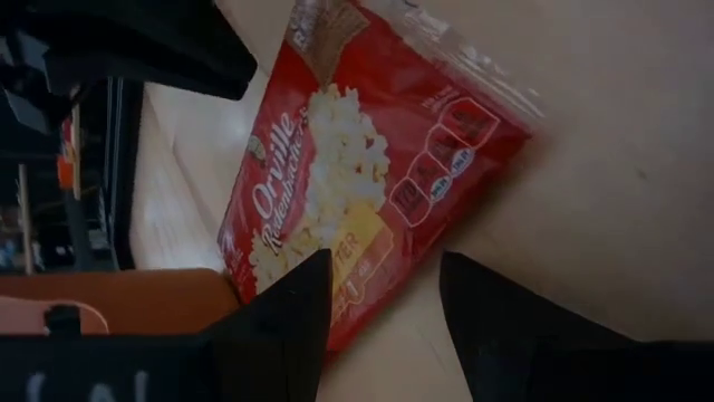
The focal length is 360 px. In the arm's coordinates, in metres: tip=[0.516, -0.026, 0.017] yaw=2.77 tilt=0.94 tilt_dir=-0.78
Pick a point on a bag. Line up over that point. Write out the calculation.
Bag: pixel (357, 191)
Spot straight below the gripper: (401, 266)
Offset right in the picture ~ -0.015 m
Offset up in the picture ~ 0.023 m
Picture right, in the arm's axes = (cos(yaw), sin(yaw)) = (cos(2.77), sin(2.77)) = (-0.932, 0.363)
Picture up, in the arm's axes = (-sin(yaw), cos(yaw)) = (-0.363, -0.932)
Move = offset right * picture right + offset up * picture up = -0.015 * (-0.932, 0.363) + 0.023 * (-0.363, -0.932) = (0.006, -0.027) m
New position = tip + move = (0.516, -0.026) + (0.006, -0.027) = (0.522, -0.053) m
Distance to move = sqrt(0.006**2 + (-0.027)**2) = 0.028 m
Already lined up (within 0.02 m)? 0.028 >= 0.02, so no
